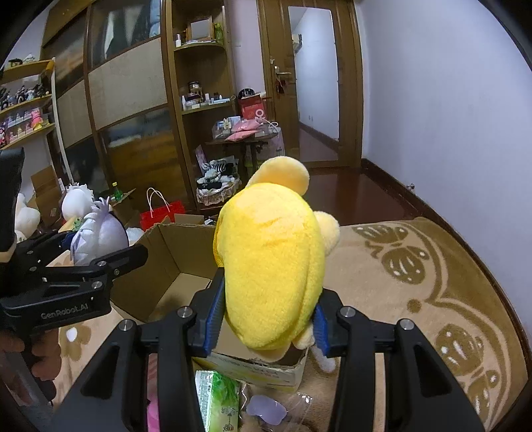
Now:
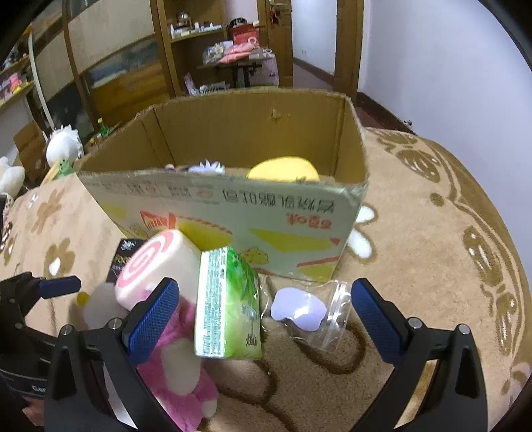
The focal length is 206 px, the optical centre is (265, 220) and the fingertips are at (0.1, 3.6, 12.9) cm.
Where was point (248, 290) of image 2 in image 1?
[228, 397]
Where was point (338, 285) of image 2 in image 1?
[300, 395]
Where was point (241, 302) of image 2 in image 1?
[221, 406]
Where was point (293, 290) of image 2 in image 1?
[264, 397]
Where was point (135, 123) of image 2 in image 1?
[141, 239]
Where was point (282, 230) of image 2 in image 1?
[249, 373]
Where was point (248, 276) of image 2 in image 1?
[229, 388]
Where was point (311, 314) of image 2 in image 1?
[274, 415]
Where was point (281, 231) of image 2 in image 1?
[249, 373]
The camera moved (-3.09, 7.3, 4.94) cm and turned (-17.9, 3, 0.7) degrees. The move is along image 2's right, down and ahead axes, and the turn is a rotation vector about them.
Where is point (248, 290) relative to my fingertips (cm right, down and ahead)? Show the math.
In image 1: (228, 397)
Lens distortion: too large to triangulate
Depth by eye ~ 13.6 cm
Right of the camera ~ -1.2 cm
Down from the camera ~ 4.9 cm
Offset = (right, down, depth) - fingertips = (-1.2, 4.9, 13.6) - (0.1, 3.6, 12.9) = (-1.3, 1.3, 0.7) cm
Between the fingers? maybe
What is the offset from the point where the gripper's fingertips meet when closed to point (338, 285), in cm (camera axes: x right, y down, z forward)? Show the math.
In image 1: (300, 395)
Lens distortion: too large to triangulate
Depth by eye ~ 15.8 cm
Right of the camera ~ 6.1 cm
Down from the camera ~ 5.4 cm
Offset = (right, down, depth) - fingertips = (6.1, 5.4, 15.8) - (0.1, 3.6, 12.9) = (6.0, 1.8, 2.9) cm
Between the fingers? no
